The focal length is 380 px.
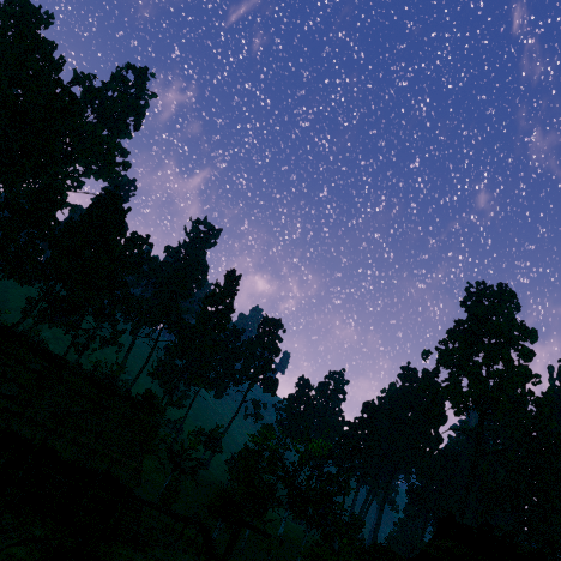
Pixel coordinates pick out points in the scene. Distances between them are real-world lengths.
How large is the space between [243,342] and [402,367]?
109 ft

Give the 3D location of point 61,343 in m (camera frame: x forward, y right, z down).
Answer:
(74.71, -45.22, 13.02)

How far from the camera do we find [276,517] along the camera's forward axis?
199 feet

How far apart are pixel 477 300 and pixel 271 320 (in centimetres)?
3825

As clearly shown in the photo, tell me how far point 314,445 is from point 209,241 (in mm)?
47972

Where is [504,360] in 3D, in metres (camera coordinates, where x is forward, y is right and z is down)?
(64.47, 34.89, 12.67)

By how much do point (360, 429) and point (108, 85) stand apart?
7698cm

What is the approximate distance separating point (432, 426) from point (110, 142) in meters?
72.1

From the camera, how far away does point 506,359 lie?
63.8 m

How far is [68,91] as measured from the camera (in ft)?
153

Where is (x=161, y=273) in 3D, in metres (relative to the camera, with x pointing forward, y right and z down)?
(74.25, -23.93, -1.26)

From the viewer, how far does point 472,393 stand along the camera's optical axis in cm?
6466

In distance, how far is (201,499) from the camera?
50.5m

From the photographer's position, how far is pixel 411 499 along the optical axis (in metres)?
68.2

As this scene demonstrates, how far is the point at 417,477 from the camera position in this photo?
67.2 meters

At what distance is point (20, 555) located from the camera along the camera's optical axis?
14144 mm

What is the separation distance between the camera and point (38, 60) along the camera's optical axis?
182 feet

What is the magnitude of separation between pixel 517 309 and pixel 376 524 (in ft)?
151
